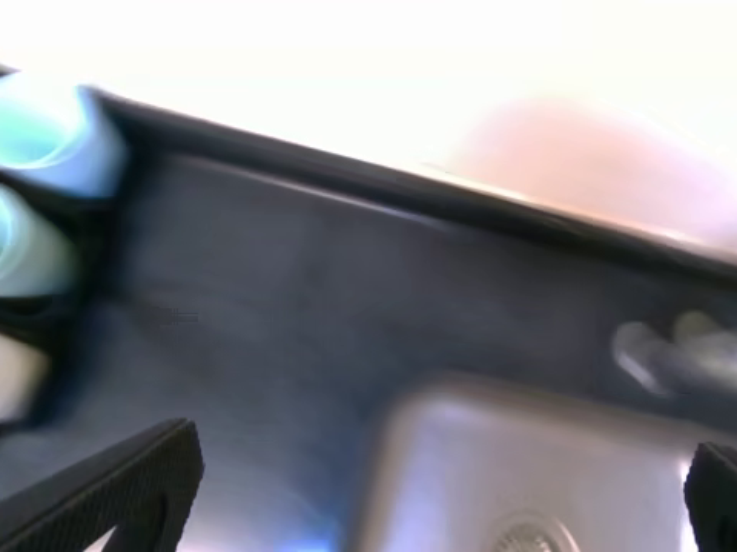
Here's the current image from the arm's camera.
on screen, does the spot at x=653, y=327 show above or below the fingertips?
In the photo, the spot at x=653, y=327 is above the fingertips.

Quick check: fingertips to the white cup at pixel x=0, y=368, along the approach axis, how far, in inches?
Estimated 7.5 in.

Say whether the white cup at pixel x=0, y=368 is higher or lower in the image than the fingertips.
The white cup at pixel x=0, y=368 is higher in the image.

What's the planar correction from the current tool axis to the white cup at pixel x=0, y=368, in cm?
The gripper should go 29.8 cm to the left and 13.3 cm down.

